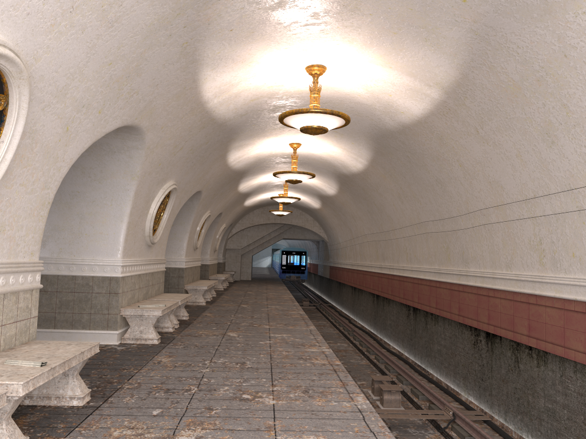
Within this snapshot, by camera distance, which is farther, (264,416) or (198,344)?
(198,344)

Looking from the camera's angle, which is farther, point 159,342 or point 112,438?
point 159,342

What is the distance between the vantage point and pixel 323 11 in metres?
5.49

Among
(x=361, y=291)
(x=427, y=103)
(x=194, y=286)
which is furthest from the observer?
(x=361, y=291)

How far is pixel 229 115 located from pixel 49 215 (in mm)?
3162

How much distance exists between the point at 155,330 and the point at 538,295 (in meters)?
5.35

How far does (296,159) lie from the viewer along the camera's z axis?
11863 mm

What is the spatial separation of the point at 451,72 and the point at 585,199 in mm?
2077

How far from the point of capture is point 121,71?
478 centimetres

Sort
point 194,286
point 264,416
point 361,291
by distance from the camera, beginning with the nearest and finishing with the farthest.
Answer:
point 264,416 < point 194,286 < point 361,291

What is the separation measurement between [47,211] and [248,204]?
1734 centimetres

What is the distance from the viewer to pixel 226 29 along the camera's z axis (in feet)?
17.8

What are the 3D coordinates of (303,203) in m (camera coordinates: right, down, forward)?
(0.46, -0.75, 23.22)

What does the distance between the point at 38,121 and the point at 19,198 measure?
662 millimetres

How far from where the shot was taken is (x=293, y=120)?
690 centimetres

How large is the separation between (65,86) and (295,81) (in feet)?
13.5

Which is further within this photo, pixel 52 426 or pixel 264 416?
pixel 264 416

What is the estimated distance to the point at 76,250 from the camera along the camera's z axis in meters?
7.42

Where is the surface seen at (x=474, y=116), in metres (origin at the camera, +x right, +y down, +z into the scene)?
(2.34, -1.33, 6.52)

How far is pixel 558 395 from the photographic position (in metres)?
6.12

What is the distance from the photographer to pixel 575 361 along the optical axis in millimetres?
5796

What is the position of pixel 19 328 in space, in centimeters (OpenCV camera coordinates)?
(-236, 95, 438)

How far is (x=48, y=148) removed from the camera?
4.41m
